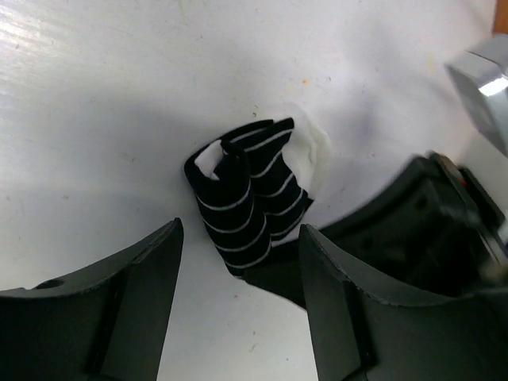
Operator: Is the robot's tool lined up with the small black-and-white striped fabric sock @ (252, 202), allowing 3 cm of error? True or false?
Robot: True
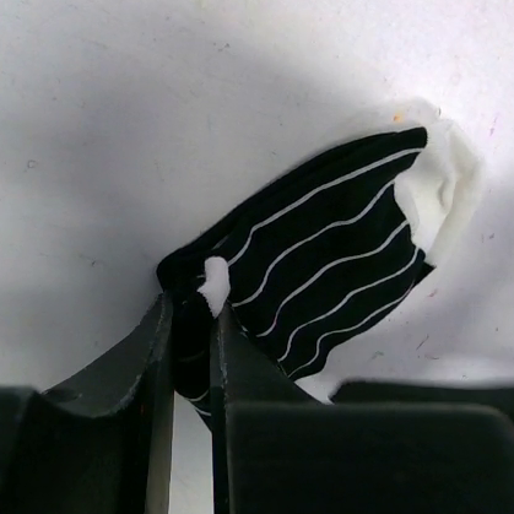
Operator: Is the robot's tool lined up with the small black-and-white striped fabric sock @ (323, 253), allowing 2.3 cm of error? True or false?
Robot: False
